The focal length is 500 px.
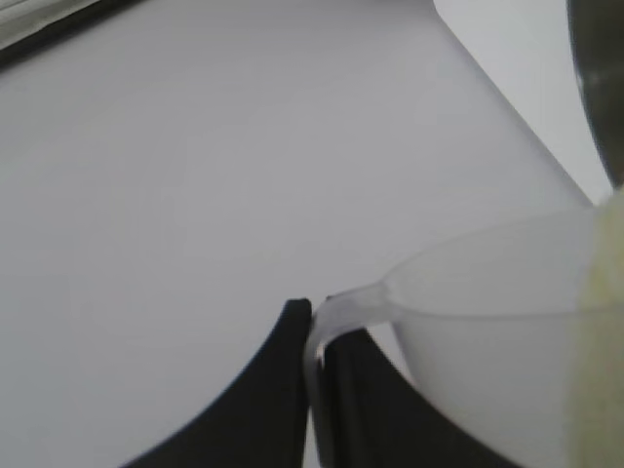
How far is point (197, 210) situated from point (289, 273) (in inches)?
5.02

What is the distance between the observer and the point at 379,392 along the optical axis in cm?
8.1

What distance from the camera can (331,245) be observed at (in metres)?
0.528

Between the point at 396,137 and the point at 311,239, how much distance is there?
0.164 meters

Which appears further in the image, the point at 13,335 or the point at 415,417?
the point at 13,335

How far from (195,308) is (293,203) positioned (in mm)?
154

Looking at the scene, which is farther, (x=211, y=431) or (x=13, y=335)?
(x=13, y=335)

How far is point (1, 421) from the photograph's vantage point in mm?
447

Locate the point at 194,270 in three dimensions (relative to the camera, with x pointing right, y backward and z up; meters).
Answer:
(-0.127, -0.516, -0.051)

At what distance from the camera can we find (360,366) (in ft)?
0.293

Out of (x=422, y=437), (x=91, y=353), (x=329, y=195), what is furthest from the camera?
(x=329, y=195)

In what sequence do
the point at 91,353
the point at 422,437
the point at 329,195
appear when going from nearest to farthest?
the point at 422,437
the point at 91,353
the point at 329,195

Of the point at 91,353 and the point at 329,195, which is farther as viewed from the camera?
the point at 329,195

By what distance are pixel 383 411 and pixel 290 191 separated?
49.6 cm

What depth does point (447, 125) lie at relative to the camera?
593 mm

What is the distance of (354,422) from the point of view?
0.072 meters

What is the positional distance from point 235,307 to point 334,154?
0.696ft

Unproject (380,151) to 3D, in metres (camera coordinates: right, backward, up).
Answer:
(0.072, -0.584, 0.081)

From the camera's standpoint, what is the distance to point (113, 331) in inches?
19.11

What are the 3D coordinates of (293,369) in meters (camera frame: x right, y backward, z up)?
(-0.004, -0.088, -0.026)

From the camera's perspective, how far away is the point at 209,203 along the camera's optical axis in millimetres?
556

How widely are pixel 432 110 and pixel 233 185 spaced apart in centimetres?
25.4

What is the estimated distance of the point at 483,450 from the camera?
63 mm
